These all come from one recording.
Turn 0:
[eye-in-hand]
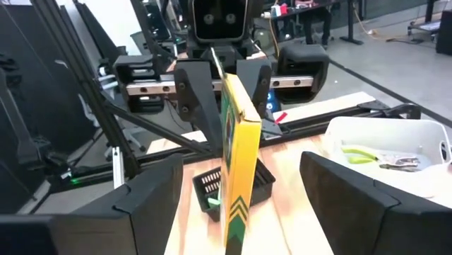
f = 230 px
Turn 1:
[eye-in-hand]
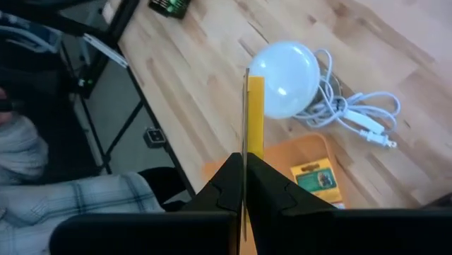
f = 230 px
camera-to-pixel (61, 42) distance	3.155 metres
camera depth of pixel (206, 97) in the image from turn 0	0.174 metres
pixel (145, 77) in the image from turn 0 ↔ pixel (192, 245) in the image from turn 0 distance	0.351 metres
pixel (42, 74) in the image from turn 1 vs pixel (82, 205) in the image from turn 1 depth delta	0.132 metres
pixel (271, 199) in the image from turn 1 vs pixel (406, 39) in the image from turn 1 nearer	pixel (271, 199) in the image from turn 1
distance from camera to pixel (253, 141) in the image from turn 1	0.112 metres
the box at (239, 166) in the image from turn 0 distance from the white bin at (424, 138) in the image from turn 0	0.522 metres
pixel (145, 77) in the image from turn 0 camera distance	0.207 metres
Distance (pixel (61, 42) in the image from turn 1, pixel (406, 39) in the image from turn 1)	3.918 metres
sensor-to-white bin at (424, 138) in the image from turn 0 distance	0.449 metres
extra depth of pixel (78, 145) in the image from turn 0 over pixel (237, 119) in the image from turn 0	2.875 metres
